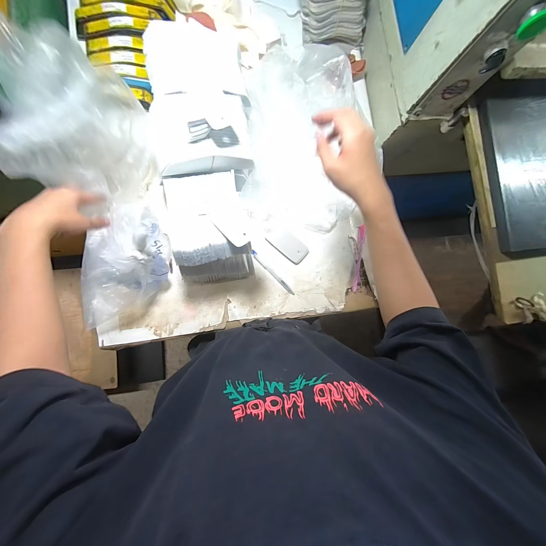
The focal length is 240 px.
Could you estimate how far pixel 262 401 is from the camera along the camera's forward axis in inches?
10.32

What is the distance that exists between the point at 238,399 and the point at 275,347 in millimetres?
111

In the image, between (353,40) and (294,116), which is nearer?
(294,116)

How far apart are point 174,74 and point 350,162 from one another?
1.317ft

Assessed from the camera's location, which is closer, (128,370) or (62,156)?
(62,156)

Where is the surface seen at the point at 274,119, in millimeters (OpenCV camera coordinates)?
(3, -341, 535)

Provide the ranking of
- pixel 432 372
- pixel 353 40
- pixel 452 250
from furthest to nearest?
pixel 452 250, pixel 353 40, pixel 432 372

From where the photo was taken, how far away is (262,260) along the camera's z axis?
580 millimetres

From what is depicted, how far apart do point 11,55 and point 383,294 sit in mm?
705

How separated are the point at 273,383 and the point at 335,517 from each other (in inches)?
5.36

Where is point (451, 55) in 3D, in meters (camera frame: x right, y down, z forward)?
(0.300, -0.366, 0.406)

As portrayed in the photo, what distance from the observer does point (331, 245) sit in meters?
0.605

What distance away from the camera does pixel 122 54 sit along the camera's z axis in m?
0.544

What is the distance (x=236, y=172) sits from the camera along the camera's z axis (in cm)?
50.3

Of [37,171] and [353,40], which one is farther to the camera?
[353,40]

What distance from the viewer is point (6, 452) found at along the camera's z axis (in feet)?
0.688

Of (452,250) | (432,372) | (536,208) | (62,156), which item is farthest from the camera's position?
(452,250)

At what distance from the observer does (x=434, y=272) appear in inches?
69.20

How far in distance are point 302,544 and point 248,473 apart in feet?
0.189

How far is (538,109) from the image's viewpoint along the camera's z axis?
514 millimetres

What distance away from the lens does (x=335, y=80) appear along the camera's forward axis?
551mm

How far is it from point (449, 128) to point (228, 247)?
55.9 centimetres

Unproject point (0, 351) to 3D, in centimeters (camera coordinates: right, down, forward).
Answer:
(-30.0, 8.6, 26.5)
